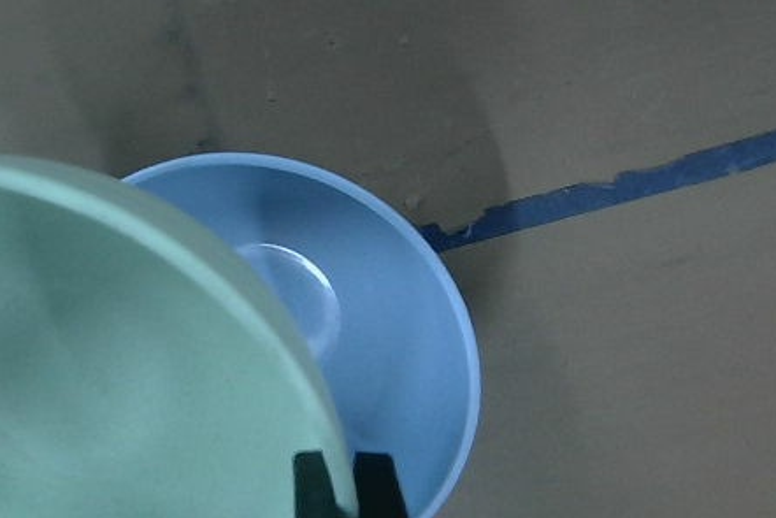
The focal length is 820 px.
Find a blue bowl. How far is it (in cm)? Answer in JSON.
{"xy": [374, 302], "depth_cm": 26.5}
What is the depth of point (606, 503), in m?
0.286
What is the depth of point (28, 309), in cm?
19.4
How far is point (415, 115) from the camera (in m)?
0.262
